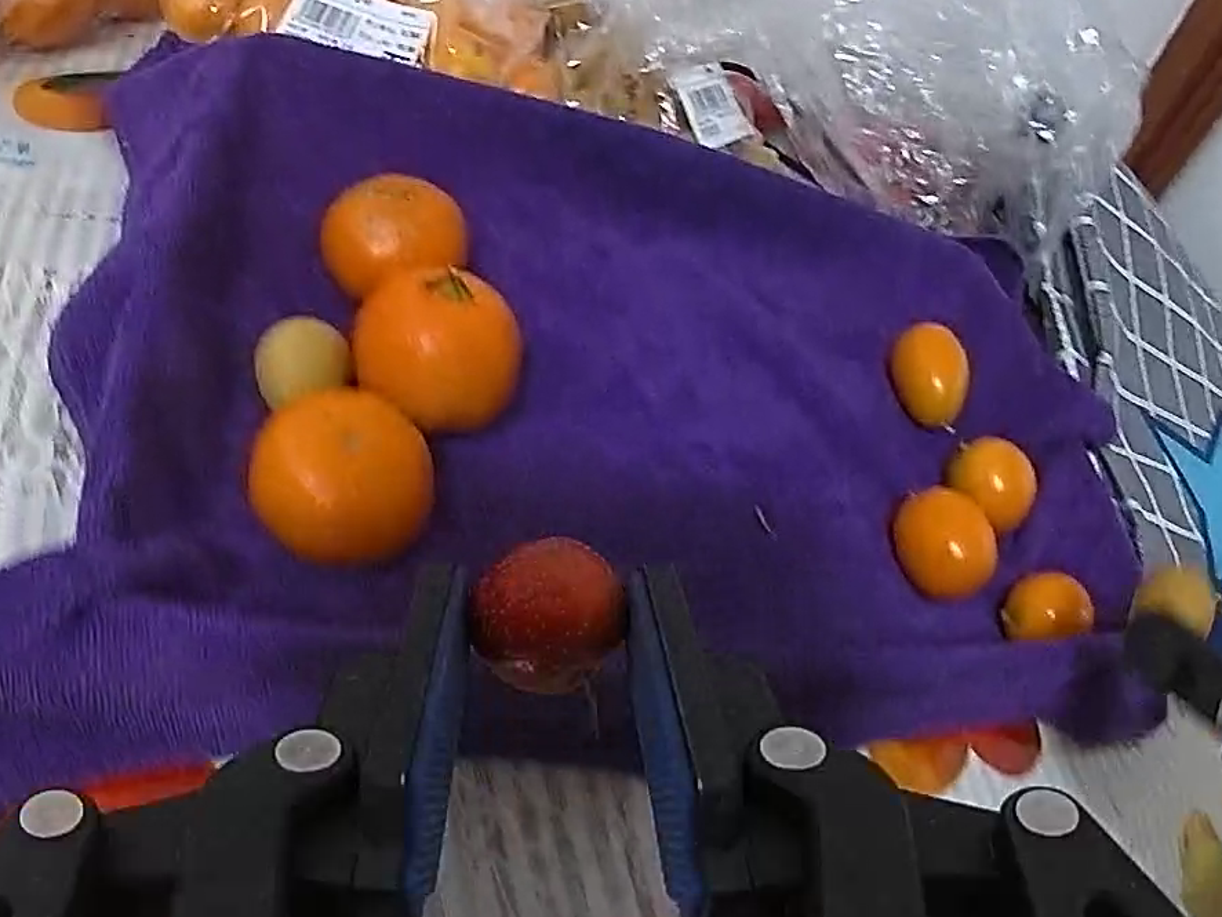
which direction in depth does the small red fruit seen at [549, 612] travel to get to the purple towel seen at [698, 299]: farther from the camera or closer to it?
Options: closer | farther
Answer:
farther
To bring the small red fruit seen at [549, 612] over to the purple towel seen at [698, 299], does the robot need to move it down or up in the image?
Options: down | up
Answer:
up
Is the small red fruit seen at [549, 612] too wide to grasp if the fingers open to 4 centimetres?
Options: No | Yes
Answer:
No
